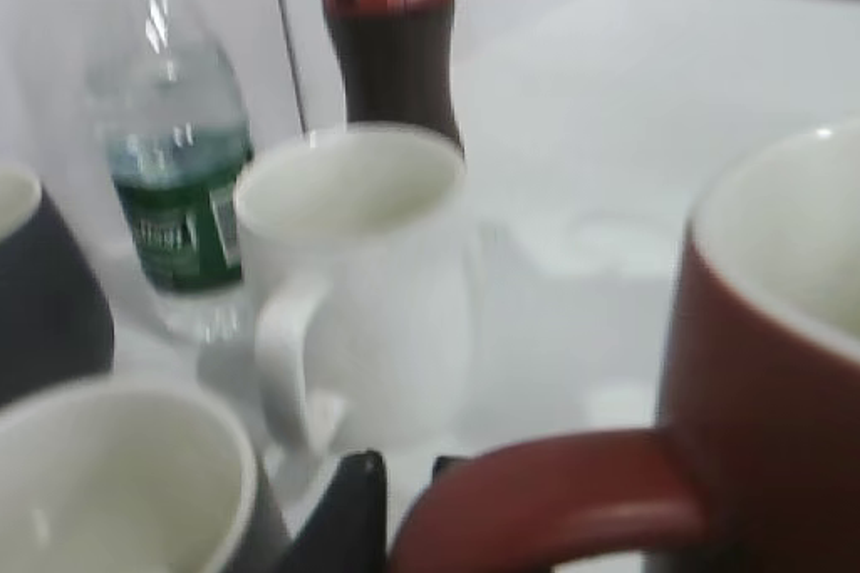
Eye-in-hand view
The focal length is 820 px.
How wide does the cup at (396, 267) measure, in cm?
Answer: I'd put it at 7.5 centimetres.
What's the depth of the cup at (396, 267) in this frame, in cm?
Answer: I'd say 26.0 centimetres.
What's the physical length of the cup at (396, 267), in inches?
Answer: Somewhere around 4.8 inches.
